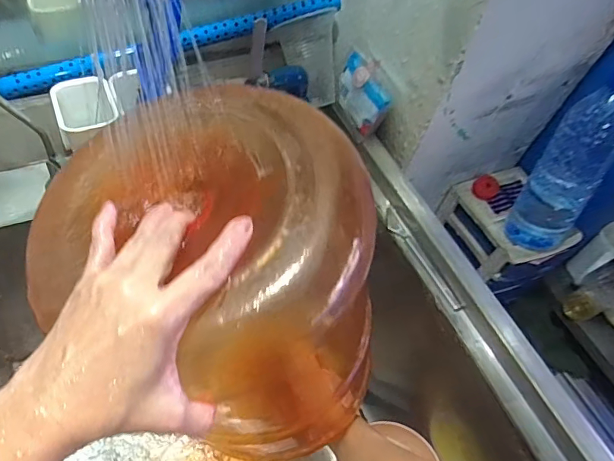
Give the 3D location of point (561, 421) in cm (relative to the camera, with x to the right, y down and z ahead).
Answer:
(25.8, 20.1, 51.0)

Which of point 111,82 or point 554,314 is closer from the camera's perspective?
point 111,82

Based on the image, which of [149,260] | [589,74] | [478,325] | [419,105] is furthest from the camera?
[589,74]

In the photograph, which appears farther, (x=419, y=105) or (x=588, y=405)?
(x=588, y=405)

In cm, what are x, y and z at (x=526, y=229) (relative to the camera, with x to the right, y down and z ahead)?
(32.5, 0.6, 78.9)

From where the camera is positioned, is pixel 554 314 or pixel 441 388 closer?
pixel 441 388

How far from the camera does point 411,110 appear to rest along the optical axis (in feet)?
2.305

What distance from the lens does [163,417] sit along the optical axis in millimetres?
232

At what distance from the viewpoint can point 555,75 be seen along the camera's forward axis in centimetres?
74.0

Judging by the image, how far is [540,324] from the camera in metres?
0.899

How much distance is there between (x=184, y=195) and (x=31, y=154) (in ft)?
1.485

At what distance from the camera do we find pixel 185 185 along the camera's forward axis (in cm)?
32.6

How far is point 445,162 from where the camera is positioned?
788 mm

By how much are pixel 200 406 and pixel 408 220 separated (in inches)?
18.73

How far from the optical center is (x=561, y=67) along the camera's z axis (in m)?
0.731

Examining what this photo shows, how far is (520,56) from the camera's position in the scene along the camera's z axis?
66.3 cm

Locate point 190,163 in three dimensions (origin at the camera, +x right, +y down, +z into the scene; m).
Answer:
(-0.085, -0.046, 0.331)

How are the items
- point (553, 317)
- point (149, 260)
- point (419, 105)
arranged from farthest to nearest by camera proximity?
point (553, 317) > point (419, 105) > point (149, 260)

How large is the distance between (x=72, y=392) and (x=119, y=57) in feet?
1.630

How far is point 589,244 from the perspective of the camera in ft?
3.097

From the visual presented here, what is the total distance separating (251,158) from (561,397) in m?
0.428

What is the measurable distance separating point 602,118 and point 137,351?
0.644 metres

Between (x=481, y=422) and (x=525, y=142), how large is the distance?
475mm
